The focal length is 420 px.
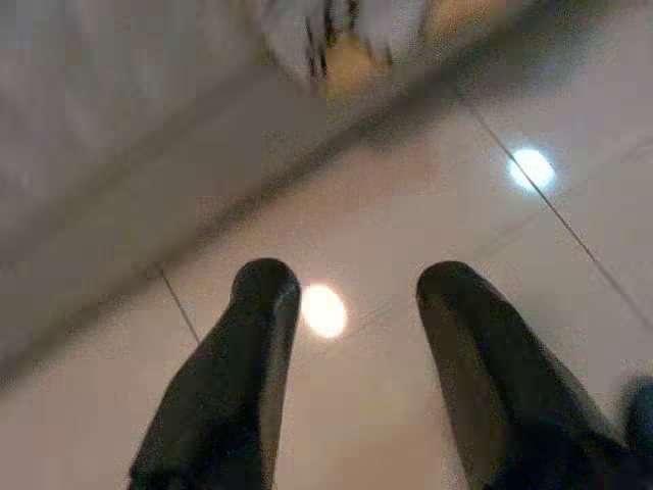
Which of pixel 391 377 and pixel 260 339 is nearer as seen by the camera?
pixel 260 339

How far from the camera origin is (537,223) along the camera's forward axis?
58.9 cm

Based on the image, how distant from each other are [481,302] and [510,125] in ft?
2.001

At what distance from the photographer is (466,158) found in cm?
60.8

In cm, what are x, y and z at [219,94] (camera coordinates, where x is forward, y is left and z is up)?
(38.6, 10.3, 14.2)

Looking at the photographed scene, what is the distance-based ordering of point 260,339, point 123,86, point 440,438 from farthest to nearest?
point 440,438
point 123,86
point 260,339

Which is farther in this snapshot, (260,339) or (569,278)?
(569,278)

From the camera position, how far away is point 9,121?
0.970ft

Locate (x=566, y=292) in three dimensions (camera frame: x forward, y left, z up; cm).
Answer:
(57.2, -33.3, -6.7)

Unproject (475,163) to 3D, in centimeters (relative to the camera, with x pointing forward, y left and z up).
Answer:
(60.6, -21.7, 12.0)

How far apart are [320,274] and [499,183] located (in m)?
0.295

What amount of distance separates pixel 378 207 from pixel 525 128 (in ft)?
0.812

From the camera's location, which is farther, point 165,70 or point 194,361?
point 165,70

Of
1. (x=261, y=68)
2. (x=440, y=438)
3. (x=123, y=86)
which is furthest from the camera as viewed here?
(x=440, y=438)

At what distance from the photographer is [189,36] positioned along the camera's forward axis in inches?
12.27

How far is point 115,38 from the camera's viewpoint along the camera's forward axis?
0.282 meters

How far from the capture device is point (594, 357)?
0.553 m

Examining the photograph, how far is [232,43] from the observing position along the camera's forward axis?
13.38 inches

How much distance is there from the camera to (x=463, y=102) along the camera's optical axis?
24.17 inches

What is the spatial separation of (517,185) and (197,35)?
1.558 feet

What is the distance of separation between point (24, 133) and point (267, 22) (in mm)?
208

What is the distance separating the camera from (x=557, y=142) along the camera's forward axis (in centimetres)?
59.5

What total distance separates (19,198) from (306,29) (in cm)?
30.1
